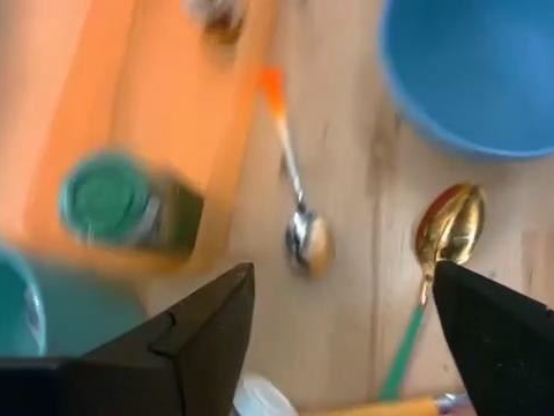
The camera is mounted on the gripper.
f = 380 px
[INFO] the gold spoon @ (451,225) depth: 23 cm.
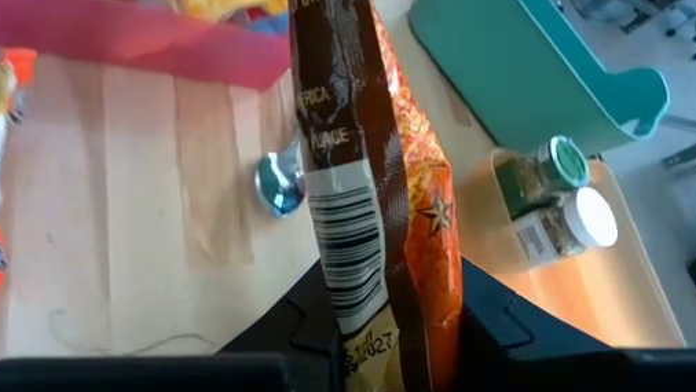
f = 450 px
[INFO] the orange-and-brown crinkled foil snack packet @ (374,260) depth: 7 cm.
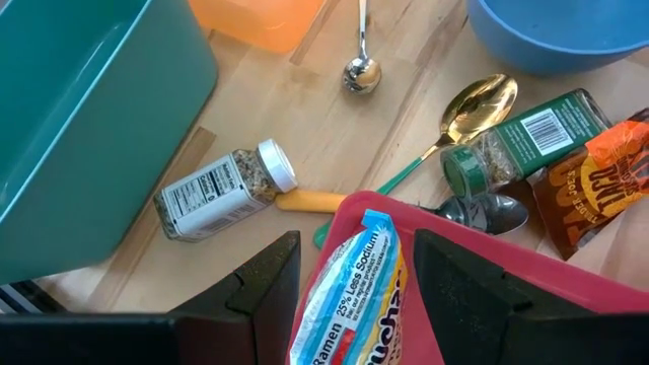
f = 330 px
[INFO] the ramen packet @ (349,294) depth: 16 cm.
